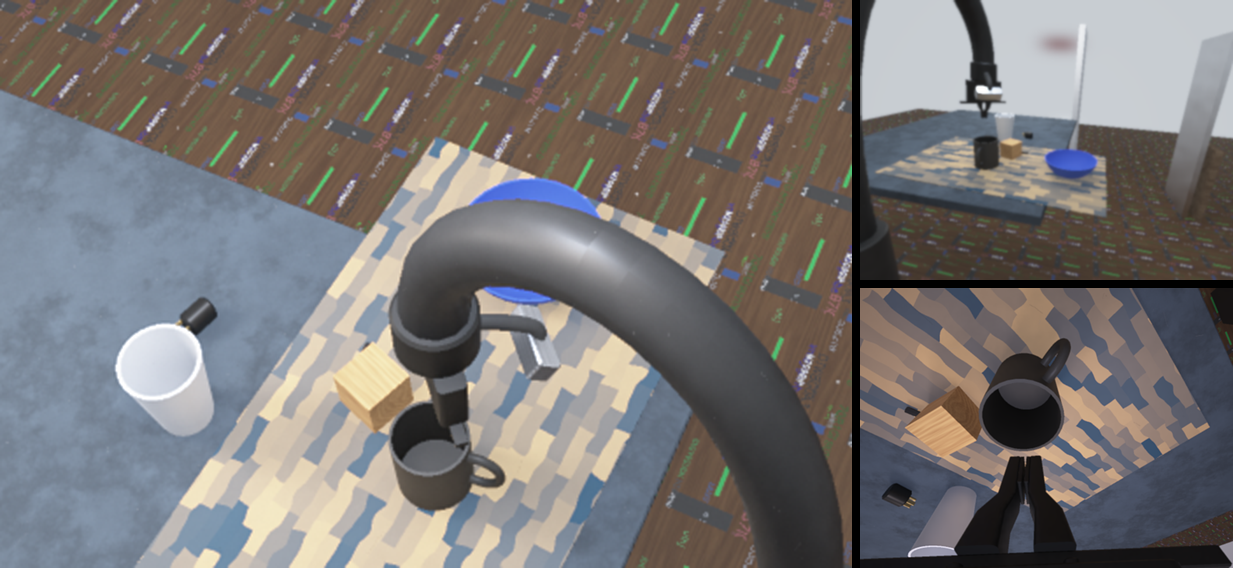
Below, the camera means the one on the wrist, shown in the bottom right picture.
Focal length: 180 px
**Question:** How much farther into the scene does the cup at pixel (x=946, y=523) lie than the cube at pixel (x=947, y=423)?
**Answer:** 8.3 centimeters

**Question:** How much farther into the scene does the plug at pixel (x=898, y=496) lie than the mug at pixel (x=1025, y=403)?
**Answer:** 7.1 centimeters

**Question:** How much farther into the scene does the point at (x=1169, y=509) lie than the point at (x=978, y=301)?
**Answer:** 27.0 centimeters

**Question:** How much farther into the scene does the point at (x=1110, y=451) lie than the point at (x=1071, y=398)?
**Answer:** 6.5 centimeters

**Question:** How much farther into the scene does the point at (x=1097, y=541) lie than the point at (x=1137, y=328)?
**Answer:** 32.8 centimeters

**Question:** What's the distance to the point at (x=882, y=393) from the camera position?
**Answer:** 23.5 centimeters

